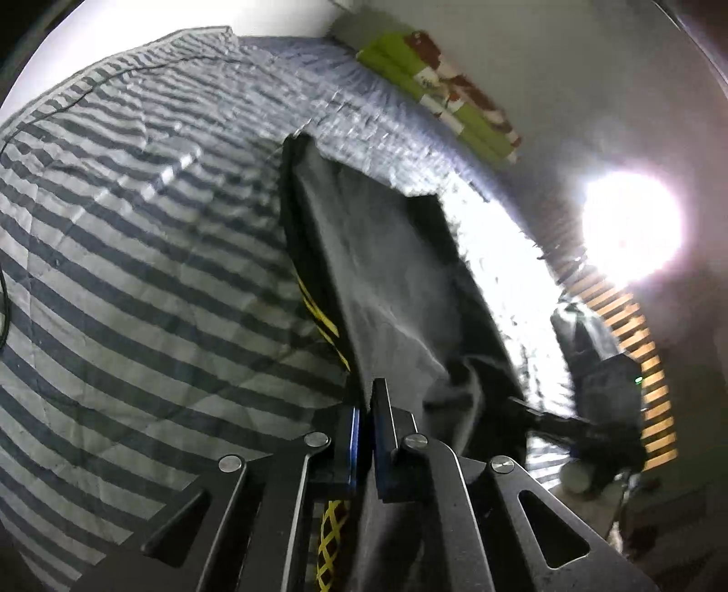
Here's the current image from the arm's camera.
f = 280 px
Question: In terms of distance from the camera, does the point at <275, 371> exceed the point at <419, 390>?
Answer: no

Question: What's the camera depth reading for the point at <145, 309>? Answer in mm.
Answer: 115

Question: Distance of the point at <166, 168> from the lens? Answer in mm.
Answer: 150

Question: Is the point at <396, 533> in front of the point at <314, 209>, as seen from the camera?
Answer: yes

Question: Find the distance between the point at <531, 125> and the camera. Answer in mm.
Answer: 1157

